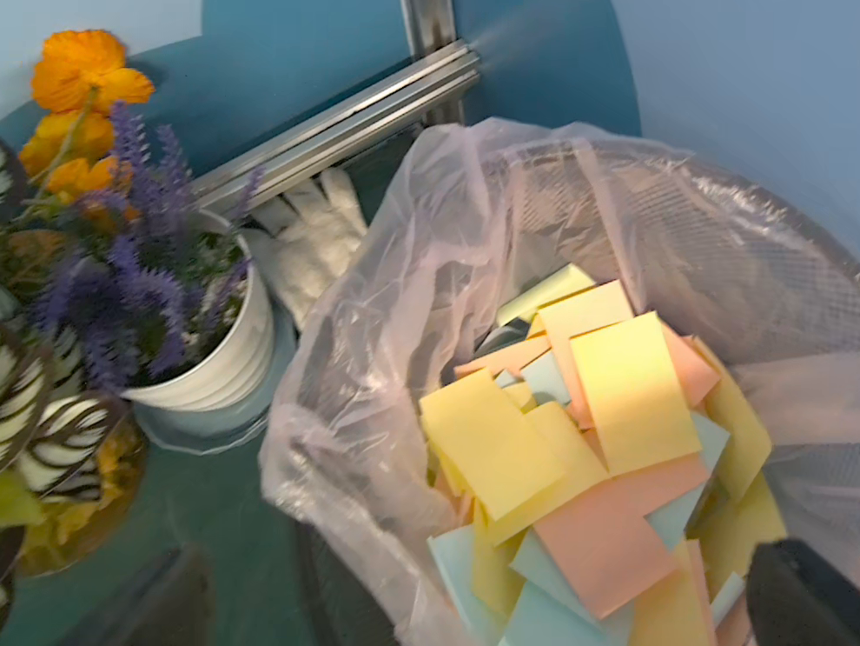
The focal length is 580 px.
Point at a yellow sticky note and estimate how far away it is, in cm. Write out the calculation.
Pixel: (626, 372)
Edge pixels: (591, 410), (680, 381)
Apparent size = sqrt((680 - 591)^2 + (410 - 381)^2) = 94 px
Real size: about 4.7 cm
Distance = focal length * real size / apparent size = 580 * 4.7 / 94 = 29.0 cm
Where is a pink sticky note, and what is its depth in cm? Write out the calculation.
Pixel: (603, 546)
Edge pixels: (564, 574), (644, 520)
Apparent size = sqrt((644 - 564)^2 + (574 - 520)^2) = 97 px
Real size: about 4.6 cm
Distance = focal length * real size / apparent size = 580 * 4.6 / 97 = 27.5 cm
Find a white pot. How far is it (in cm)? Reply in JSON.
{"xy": [227, 376], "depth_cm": 40.9}
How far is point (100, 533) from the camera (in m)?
0.449
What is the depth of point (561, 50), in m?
0.396
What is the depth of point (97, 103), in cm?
40.1
